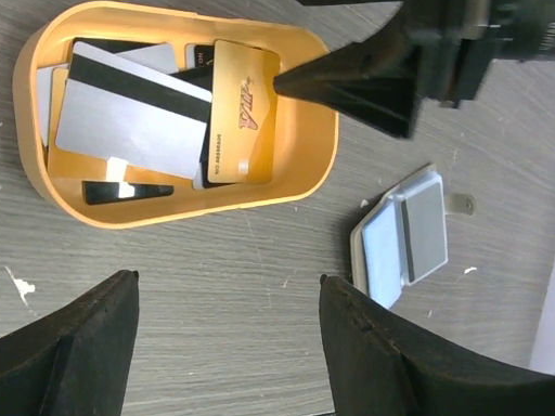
[request] Determine whether the surface at (54,400) or the card holder at (402,239) is closer to the camera. Tell me briefly.
[reply] The surface at (54,400), I think.
[request] depth from camera for the orange-tan card at (242,114)
Round it. Tell me briefly.
[reply] I'd estimate 30cm.
[request] How far away does the oval orange tray at (318,147) sit from the point where this was shot? Round it. Tell me briefly.
[reply] It's about 32cm away.
